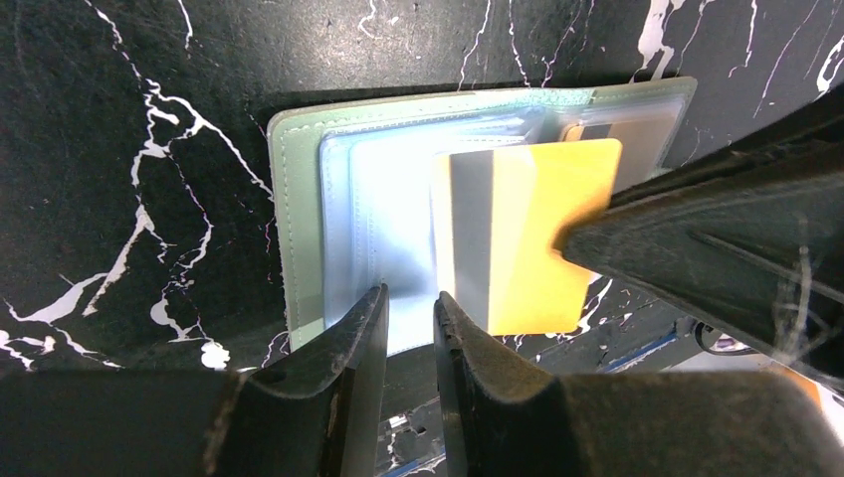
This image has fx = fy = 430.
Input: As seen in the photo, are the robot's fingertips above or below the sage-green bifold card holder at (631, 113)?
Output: Below.
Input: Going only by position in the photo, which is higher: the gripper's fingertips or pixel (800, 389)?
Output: The gripper's fingertips.
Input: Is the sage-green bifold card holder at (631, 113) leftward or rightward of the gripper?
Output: Right.
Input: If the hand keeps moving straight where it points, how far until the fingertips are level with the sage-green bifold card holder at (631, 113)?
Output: 5.1cm.
